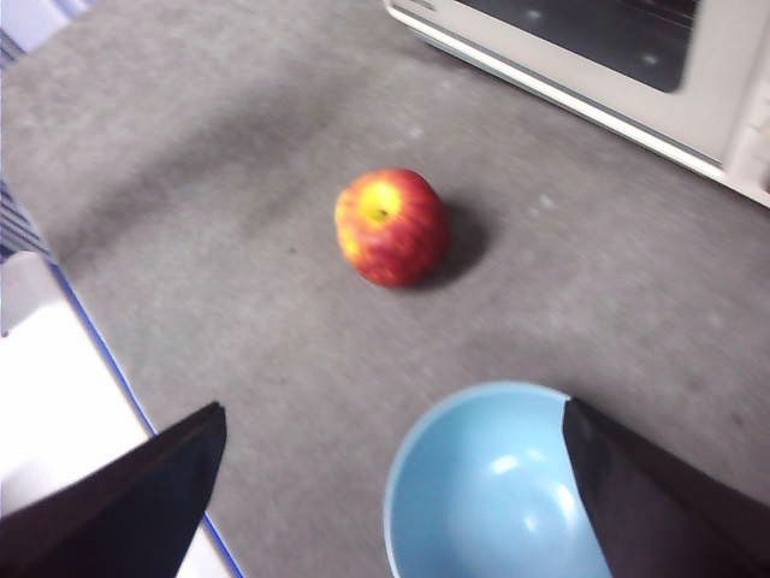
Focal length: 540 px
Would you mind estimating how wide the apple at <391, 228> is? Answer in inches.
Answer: Roughly 2.8 inches
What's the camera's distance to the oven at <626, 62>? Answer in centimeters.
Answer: Roughly 31.1 centimeters
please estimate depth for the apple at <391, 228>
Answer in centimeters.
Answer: Roughly 32.6 centimeters
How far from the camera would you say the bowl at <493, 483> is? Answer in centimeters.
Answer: Roughly 29.3 centimeters
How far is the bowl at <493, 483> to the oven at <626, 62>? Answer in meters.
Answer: Roughly 0.248 meters
